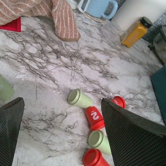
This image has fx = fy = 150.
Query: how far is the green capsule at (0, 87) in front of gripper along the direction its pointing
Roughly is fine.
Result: 6 cm
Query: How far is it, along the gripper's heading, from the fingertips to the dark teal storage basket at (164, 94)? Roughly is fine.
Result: 16 cm
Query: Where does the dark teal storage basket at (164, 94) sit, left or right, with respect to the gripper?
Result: right
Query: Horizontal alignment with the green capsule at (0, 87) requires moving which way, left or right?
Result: left
